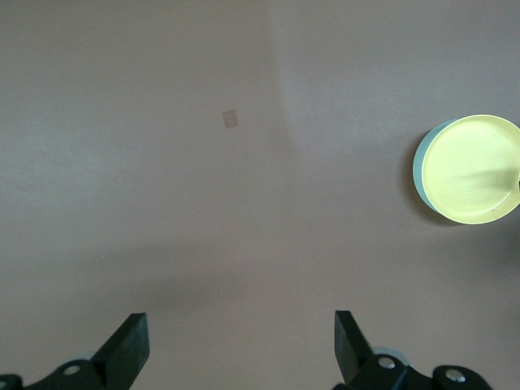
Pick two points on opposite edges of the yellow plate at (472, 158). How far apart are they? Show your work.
Actual span ~ 18.7 cm
Edge pixels: (470, 116), (470, 223)
Apparent span = 223 - 116 = 107 px
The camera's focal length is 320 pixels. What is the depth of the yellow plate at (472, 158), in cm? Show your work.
Distance = focal length * actual span / apparent span = 320 * 18.7 / 107 = 55.9 cm
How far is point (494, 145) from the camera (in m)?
0.554
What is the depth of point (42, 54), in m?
0.546
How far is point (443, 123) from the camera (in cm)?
56.3
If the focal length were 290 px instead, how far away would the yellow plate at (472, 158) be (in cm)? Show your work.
Distance = focal length * actual span / apparent span = 290 * 18.7 / 107 = 50.7 cm
